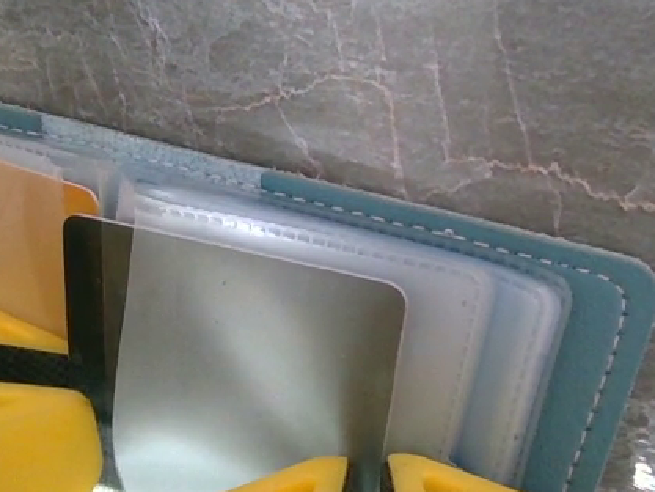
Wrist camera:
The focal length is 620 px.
the surface at [230, 362] depth value	9.4cm
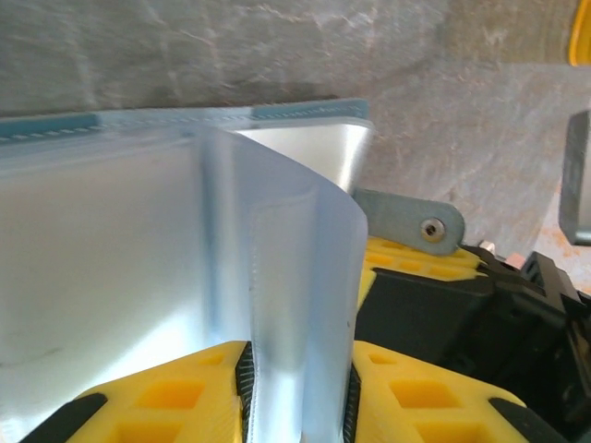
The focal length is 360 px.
the surface at [357, 378] depth value	7.3cm
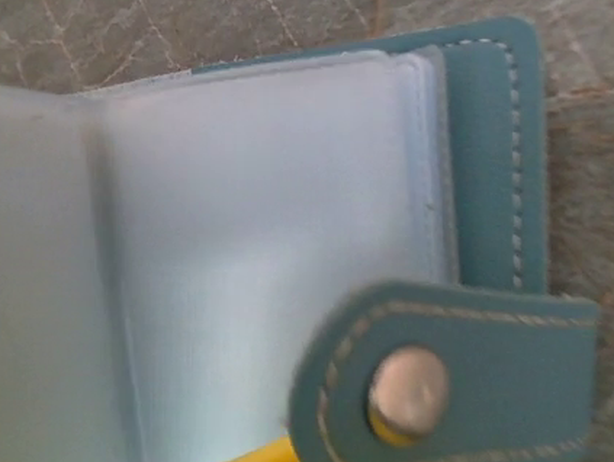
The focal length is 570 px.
the surface at [389, 272] depth value	8.3cm
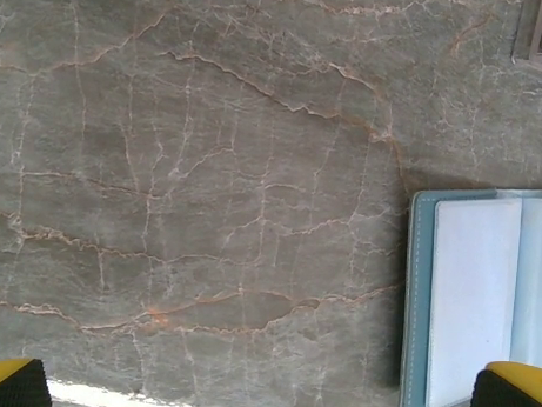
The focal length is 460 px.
the surface at [175, 189] depth value	17.5cm
